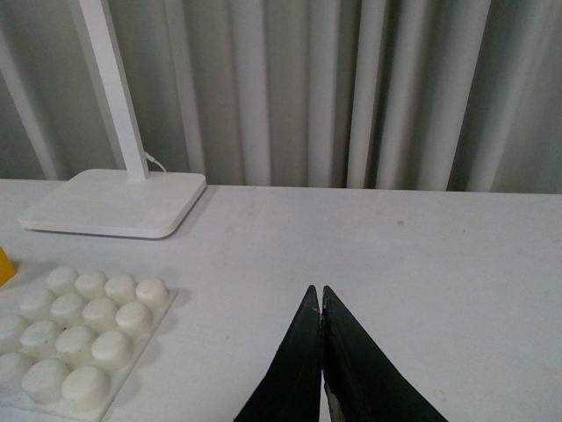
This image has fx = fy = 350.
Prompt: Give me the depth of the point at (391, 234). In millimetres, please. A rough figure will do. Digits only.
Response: 425

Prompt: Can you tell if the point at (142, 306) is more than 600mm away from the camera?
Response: No.

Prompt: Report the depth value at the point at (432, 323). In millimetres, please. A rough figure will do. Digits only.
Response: 304

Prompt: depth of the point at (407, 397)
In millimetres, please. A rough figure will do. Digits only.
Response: 61

